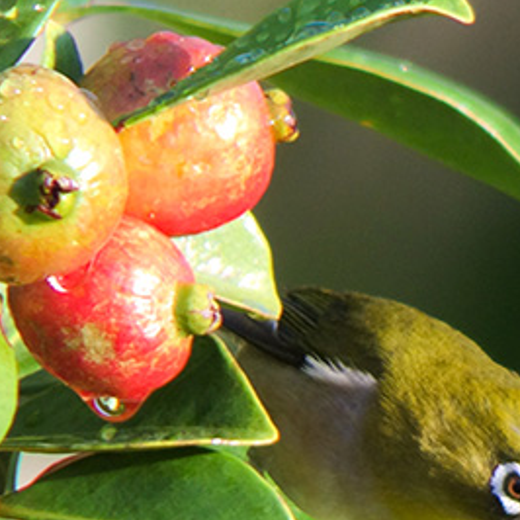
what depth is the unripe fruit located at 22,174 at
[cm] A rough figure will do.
About 25 centimeters.
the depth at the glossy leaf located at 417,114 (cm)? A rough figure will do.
About 32 centimeters.
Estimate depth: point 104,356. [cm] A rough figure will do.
About 26 centimeters.
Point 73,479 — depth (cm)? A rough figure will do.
About 28 centimeters.
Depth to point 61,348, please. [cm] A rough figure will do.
About 27 centimeters.
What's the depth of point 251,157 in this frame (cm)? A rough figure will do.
About 28 centimeters.
